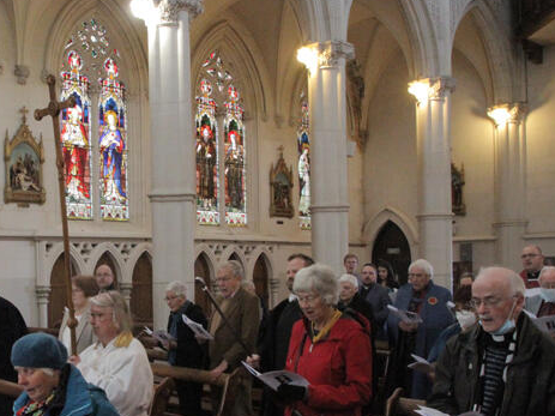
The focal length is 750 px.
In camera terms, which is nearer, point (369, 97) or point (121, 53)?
point (121, 53)

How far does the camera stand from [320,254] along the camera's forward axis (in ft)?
41.6

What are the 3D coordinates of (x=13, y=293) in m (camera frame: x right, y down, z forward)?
(-4.47, 1.44, 12.31)

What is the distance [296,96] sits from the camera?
18805 millimetres

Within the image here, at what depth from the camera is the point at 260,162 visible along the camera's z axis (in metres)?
17.9

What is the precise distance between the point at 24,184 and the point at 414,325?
864 centimetres

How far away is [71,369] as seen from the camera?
2739 mm

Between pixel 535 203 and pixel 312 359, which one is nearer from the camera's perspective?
pixel 312 359

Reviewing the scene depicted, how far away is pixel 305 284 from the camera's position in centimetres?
358

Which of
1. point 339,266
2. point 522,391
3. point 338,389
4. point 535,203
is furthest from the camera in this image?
point 535,203

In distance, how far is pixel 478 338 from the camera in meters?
3.04

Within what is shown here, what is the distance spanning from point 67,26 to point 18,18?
112 centimetres

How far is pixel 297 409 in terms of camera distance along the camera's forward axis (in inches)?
146

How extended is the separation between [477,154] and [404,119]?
2.12 metres

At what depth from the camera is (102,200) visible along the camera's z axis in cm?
1434

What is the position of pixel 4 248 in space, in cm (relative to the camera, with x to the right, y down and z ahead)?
(-462, 69, 1228)

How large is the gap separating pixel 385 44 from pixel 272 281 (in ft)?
22.7

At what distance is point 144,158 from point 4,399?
9.26 metres

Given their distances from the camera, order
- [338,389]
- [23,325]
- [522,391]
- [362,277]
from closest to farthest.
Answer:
[522,391] < [338,389] < [23,325] < [362,277]

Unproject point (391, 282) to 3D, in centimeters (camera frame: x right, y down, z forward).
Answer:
(198, 131, 1331)

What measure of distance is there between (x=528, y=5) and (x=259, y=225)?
7659 millimetres

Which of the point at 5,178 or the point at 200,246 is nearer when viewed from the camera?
the point at 5,178

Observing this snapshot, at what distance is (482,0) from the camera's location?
1696 cm
